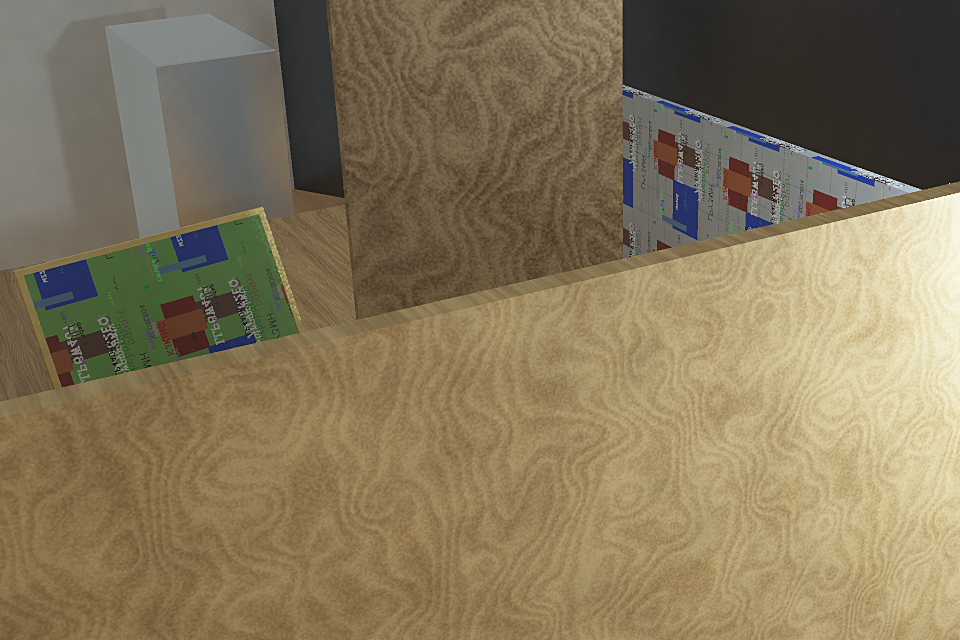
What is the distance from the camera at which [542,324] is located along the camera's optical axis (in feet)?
2.677

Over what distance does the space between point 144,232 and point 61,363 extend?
2.243m

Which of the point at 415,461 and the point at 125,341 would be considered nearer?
the point at 415,461

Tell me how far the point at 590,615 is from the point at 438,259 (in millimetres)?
380

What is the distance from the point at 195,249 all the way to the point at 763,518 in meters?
0.960

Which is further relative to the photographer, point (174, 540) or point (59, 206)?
point (59, 206)

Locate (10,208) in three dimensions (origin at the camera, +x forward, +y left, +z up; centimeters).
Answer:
(384.1, 143.7, 34.1)

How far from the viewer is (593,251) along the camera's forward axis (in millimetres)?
1147

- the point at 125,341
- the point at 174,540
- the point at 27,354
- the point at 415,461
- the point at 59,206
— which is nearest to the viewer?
the point at 174,540

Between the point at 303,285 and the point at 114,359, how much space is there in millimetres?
461

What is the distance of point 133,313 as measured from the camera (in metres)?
1.622

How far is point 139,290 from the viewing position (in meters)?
1.631

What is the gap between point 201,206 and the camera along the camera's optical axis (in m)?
3.212

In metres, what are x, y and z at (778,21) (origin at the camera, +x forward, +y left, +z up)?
(3.542, -0.842, 0.842)

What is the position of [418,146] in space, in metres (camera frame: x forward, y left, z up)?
(1.118, 0.055, 0.155)

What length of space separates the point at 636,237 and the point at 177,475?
1433 mm

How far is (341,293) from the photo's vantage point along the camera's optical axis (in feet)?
6.468

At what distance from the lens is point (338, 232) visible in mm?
2235

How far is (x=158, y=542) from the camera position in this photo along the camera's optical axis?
74.7 centimetres

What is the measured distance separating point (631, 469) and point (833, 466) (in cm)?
19.4

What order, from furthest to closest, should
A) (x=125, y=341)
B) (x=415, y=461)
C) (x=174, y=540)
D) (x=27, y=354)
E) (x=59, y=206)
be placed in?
(x=59, y=206) → (x=27, y=354) → (x=125, y=341) → (x=415, y=461) → (x=174, y=540)

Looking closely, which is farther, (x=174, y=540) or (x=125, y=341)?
(x=125, y=341)

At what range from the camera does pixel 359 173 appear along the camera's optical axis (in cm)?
113.2
